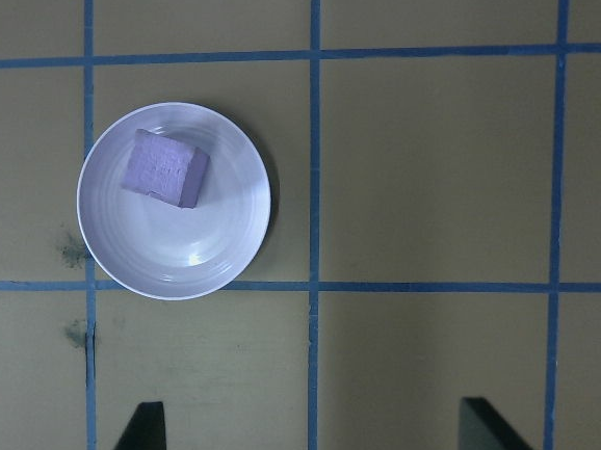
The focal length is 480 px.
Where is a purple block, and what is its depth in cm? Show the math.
Pixel: (165, 166)
Edges: (130, 158), (200, 181)
Size in the image = √((200 − 130)² + (181 − 158)²) = 74 px
True size ≈ 7.1 cm
Depth = focal length × true size ÷ size in the image = 480 × 7.1 ÷ 74 = 46.1 cm
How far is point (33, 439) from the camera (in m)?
0.530
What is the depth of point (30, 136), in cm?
52.0
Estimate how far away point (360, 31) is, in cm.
49.0
